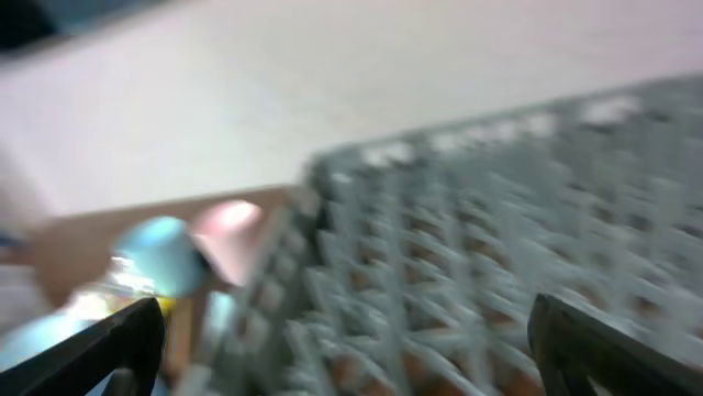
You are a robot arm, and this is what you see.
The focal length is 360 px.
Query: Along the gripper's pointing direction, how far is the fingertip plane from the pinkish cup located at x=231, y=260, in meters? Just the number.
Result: 0.27
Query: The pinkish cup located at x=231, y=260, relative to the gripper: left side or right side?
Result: left
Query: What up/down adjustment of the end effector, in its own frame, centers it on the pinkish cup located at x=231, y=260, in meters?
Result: down: 0.17
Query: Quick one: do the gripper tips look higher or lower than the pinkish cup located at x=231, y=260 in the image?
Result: lower
